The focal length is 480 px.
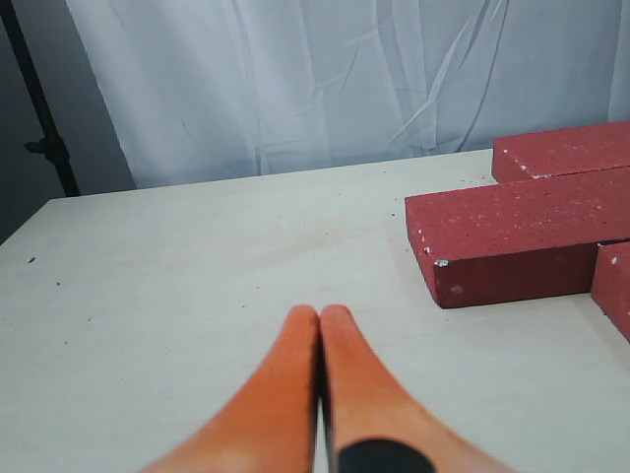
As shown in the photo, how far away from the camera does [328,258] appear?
0.49 meters

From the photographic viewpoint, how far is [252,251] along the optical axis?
1.706 ft

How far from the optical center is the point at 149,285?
490mm

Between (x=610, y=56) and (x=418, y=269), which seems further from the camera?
(x=610, y=56)

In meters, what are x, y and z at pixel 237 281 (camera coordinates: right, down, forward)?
(-0.075, 0.066, 0.476)

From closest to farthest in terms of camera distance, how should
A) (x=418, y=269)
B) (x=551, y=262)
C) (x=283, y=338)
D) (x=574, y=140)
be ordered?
1. (x=283, y=338)
2. (x=551, y=262)
3. (x=418, y=269)
4. (x=574, y=140)

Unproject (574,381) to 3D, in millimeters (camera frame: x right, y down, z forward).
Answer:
(173, 111, 326)

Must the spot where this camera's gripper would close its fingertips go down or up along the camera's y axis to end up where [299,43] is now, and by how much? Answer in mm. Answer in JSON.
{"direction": "up", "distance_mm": 260}

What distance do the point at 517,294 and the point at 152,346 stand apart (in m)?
0.30

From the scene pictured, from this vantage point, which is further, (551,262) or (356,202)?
(356,202)

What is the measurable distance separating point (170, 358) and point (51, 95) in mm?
486

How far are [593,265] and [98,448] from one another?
386 mm

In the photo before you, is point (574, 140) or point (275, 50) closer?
point (574, 140)

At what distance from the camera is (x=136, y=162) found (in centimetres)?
73.6

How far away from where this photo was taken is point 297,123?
0.71 m

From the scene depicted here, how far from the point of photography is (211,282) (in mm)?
480

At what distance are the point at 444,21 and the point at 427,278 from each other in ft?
1.25

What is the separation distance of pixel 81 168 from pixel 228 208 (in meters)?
0.28

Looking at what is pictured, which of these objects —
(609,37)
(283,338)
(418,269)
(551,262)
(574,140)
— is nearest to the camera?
(283,338)

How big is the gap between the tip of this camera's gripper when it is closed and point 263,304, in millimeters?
326

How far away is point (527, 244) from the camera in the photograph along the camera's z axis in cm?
38.4

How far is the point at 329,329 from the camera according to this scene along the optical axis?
0.10m

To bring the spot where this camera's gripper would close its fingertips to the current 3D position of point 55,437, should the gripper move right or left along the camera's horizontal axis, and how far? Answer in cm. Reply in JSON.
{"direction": "left", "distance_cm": 18.0}

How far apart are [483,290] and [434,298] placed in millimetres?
40

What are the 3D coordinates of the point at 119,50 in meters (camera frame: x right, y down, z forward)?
(-0.261, -0.220, 0.657)

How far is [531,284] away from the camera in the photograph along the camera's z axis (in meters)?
0.39

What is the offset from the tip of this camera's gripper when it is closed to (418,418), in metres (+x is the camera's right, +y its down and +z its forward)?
(0.014, -0.002, -0.049)
